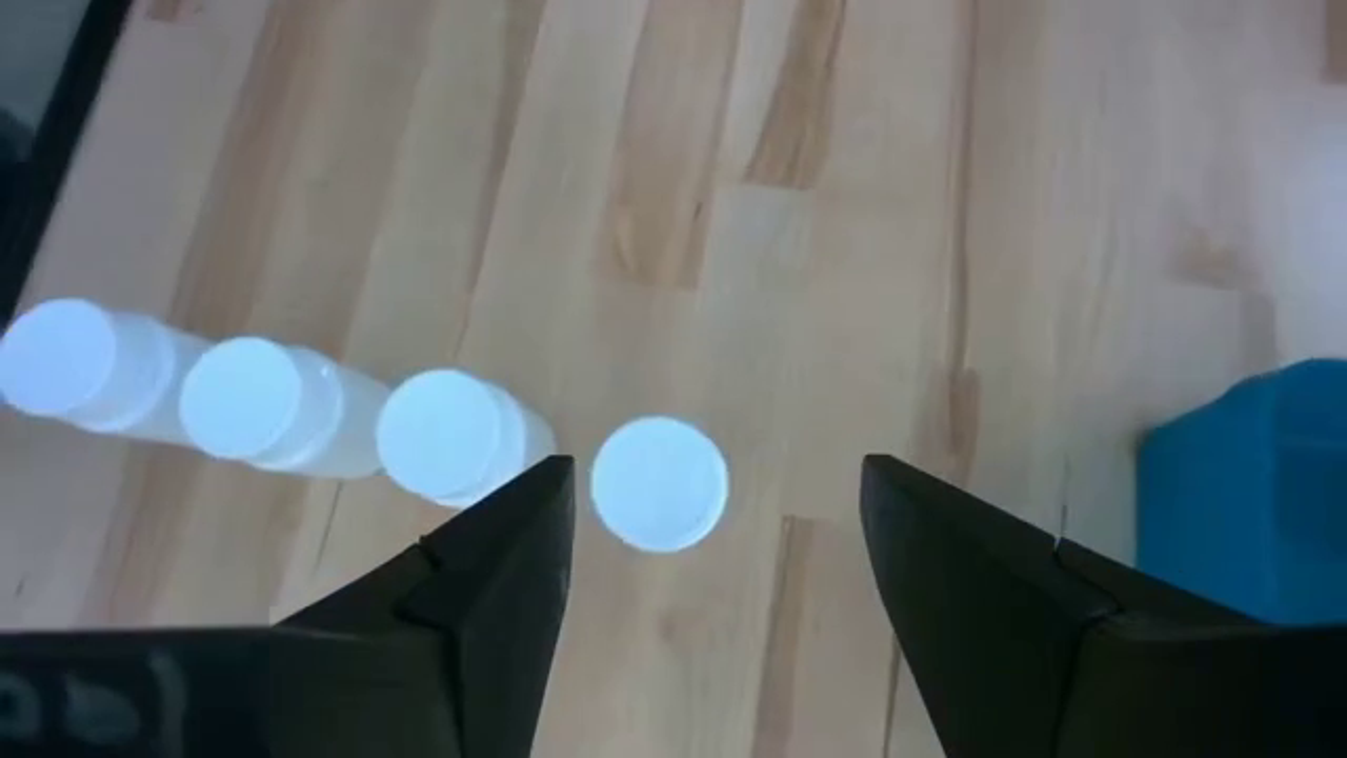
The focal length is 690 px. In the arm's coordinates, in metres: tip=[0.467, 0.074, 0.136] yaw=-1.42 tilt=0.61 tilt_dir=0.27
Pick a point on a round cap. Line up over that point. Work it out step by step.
Round cap: pixel (661, 472)
Going straight down, the gripper lands at: (733, 522)
Offset right in the picture ≈ -0.020 m
Offset up in the picture ≈ 0.011 m
Picture right, in the arm's axes = (cos(yaw), sin(yaw)) = (cos(-1.42), sin(-1.42)) = (0.150, -0.989)
Picture up, in the arm's axes = (-sin(yaw), cos(yaw)) = (0.989, 0.150)
Move = offset right * picture right + offset up * picture up = -0.020 * (0.150, -0.989) + 0.011 * (0.989, 0.150) = (0.008, 0.021) m
Target = tip + move = (0.467, 0.074) + (0.008, 0.021) = (0.475, 0.095) m
Length of the move = sqrt(0.008^2 + 0.021^2) = 0.022 m
Lined up to begin with (within 0.02 m)? 0.022 >= 0.02, so no
